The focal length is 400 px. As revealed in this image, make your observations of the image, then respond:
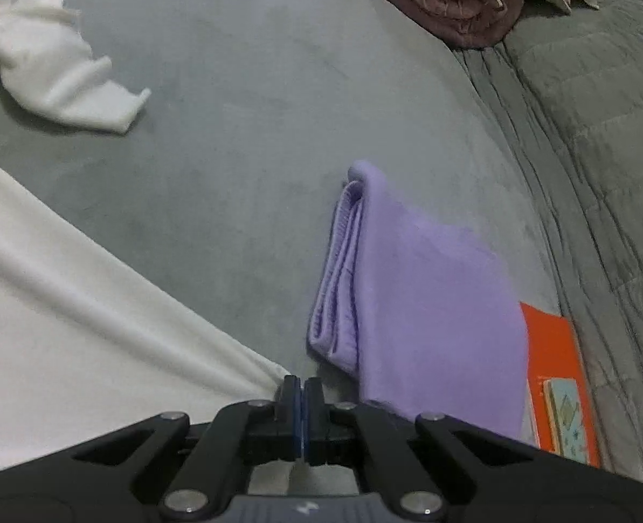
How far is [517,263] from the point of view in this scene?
389mm

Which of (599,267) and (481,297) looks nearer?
(481,297)

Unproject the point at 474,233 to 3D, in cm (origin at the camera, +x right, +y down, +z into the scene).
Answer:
(13.9, -2.7, 34.6)

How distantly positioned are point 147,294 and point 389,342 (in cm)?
10.6

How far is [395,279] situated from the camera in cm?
20.0

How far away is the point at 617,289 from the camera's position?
1.375 ft

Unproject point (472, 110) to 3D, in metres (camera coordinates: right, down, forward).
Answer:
(0.242, -0.243, 0.575)

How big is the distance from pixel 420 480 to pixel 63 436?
10.1cm

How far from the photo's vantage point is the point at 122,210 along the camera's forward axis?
13.8 cm

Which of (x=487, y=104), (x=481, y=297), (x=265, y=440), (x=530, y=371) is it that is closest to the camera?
(x=265, y=440)

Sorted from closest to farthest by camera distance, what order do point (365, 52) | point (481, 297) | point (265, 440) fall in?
point (265, 440) → point (481, 297) → point (365, 52)

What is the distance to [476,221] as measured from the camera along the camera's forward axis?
0.363 meters

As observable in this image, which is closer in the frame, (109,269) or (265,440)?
(265,440)

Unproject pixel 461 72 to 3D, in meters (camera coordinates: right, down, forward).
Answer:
(0.276, -0.375, 0.695)

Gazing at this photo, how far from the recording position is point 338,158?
252 mm

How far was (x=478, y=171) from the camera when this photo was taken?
17.04 inches

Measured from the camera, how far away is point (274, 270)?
0.176m

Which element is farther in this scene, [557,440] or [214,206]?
[557,440]

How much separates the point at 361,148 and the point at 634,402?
0.427m

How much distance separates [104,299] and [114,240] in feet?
0.078

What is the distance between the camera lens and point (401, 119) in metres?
0.360

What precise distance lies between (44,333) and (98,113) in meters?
0.097

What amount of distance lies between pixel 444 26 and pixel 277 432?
0.920 meters
